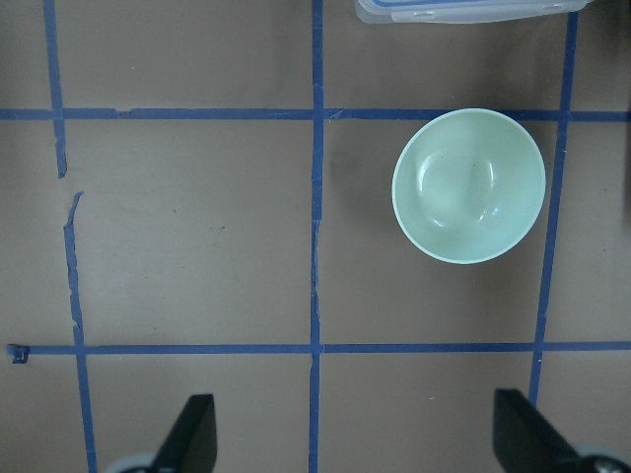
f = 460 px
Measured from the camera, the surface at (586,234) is 18.5 in away.
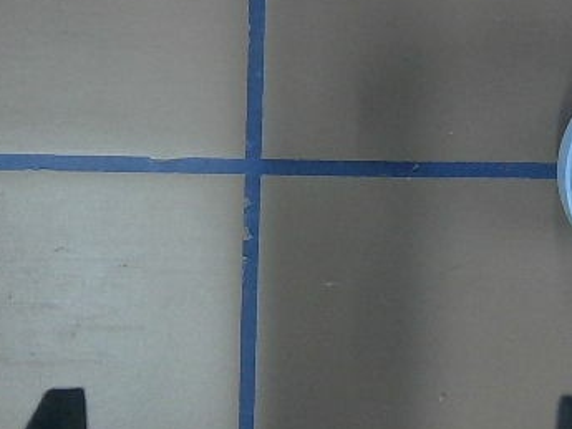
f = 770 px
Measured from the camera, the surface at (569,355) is 20.4 in away.
